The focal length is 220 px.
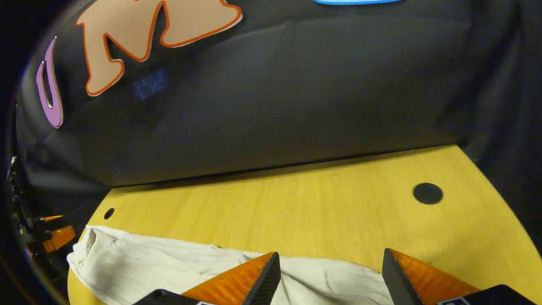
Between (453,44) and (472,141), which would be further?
(472,141)

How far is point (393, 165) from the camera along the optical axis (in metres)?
0.365

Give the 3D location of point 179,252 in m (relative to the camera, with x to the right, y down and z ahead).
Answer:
(-0.179, 0.193, 0.330)

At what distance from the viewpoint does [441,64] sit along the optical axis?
26.7 centimetres

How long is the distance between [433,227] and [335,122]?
25.9cm

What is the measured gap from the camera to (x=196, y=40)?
1.066ft

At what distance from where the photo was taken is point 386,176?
0.349m

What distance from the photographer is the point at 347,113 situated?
35.7 centimetres

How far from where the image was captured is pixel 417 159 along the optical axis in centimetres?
35.7

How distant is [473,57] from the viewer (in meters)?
0.238

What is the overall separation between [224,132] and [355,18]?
0.332 metres

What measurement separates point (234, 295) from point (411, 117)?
409mm

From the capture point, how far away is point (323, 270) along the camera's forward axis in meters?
0.232

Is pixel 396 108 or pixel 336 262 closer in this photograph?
pixel 336 262

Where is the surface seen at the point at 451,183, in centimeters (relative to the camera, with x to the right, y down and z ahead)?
(30.8, 5.8, 27.6)

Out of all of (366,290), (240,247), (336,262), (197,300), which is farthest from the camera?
(240,247)

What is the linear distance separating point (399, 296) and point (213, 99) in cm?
40.9

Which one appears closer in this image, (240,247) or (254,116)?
(240,247)

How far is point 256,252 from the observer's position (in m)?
0.289

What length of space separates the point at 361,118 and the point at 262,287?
0.345 metres

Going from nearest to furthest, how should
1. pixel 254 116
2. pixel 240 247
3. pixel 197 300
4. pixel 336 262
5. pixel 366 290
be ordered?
pixel 197 300, pixel 366 290, pixel 336 262, pixel 240 247, pixel 254 116

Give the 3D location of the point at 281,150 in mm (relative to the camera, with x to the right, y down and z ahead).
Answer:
(19, -4, 424)

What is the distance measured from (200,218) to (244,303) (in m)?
0.346
